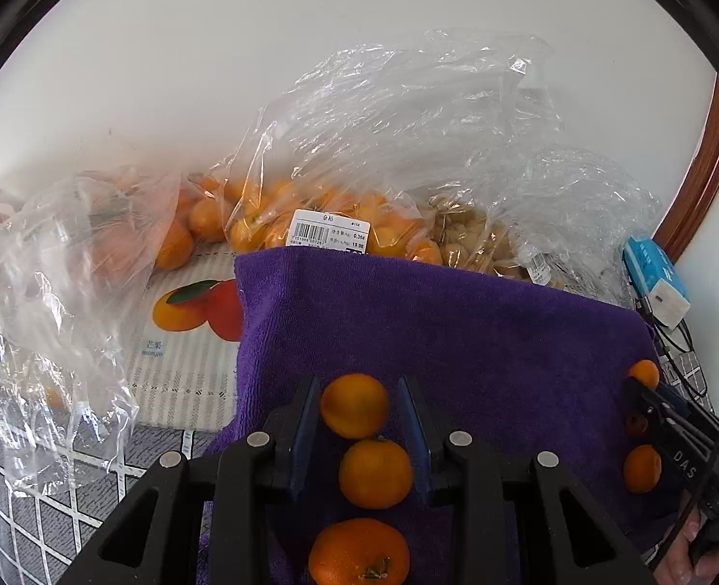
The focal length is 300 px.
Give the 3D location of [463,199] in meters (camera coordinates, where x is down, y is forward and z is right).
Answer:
(-0.081, 0.238, 0.090)

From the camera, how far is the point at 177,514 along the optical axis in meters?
0.045

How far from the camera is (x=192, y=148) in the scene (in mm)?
231

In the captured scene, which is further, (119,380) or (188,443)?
(188,443)

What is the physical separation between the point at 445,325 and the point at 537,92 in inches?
10.08

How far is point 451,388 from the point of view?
6.49 inches

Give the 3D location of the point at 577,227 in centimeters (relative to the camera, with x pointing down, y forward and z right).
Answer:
(-7.4, 25.3, 23.6)

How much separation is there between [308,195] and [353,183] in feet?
0.120

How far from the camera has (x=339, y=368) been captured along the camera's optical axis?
6.24 inches

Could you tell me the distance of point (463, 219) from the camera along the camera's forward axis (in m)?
0.233

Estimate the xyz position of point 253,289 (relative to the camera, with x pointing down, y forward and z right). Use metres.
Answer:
(-0.002, 0.164, -0.061)

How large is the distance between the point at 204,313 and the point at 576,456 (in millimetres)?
275

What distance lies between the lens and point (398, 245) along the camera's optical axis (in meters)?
0.206

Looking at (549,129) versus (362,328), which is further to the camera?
(549,129)

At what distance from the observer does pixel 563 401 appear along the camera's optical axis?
16.5 cm

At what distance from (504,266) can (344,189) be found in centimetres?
13.5

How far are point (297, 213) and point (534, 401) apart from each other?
0.211 m

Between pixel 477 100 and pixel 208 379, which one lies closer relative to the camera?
pixel 208 379

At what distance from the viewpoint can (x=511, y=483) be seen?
0.192 ft

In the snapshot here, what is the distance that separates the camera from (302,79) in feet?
0.565

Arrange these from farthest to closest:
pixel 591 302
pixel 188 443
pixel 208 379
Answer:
pixel 591 302 → pixel 208 379 → pixel 188 443

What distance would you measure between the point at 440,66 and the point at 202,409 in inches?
9.86

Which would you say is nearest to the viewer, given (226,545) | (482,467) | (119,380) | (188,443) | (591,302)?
(226,545)
